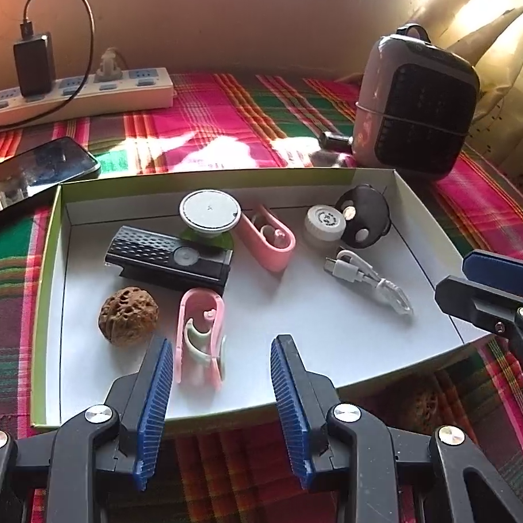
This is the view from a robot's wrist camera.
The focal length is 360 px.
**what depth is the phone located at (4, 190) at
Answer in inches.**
9.0 inches

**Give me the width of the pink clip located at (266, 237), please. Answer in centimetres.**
2.7 centimetres

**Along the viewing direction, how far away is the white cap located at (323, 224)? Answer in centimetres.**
21.6 centimetres

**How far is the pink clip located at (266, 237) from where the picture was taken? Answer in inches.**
8.6 inches

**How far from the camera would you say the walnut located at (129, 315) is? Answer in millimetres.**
155 millimetres

